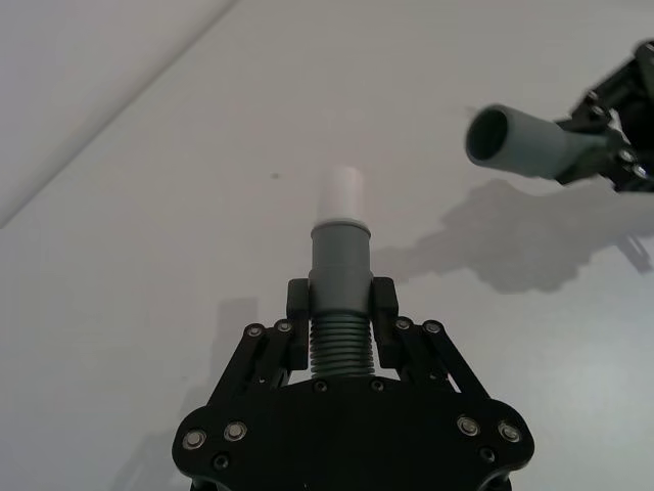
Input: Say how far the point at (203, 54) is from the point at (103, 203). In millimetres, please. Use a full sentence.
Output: The distance from the point at (203, 54) to the point at (103, 203) is 200 millimetres.
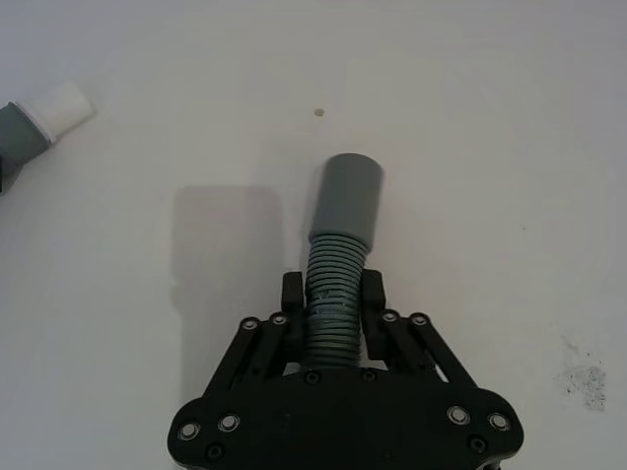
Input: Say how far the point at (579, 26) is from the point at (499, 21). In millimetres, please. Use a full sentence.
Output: The distance from the point at (579, 26) to the point at (499, 21) is 54 millimetres.
